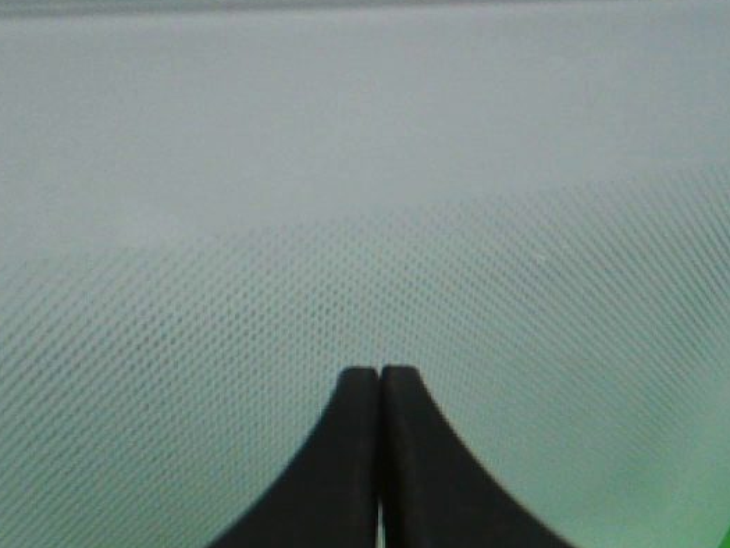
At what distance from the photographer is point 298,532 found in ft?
0.24

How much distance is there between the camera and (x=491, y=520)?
74mm

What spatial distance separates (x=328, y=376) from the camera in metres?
0.22

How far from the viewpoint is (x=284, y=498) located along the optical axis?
79 millimetres

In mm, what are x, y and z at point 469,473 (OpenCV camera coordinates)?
(13, 24, 84)

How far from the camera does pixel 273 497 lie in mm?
80

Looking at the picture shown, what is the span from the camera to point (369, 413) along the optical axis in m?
0.10

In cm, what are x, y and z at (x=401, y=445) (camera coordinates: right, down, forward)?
(0.5, 2.2, 9.1)

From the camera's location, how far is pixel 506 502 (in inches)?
3.09

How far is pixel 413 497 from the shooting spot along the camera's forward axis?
3.12 inches

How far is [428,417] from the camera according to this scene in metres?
0.10

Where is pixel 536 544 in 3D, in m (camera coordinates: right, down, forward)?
(0.017, 0.026, 0.069)
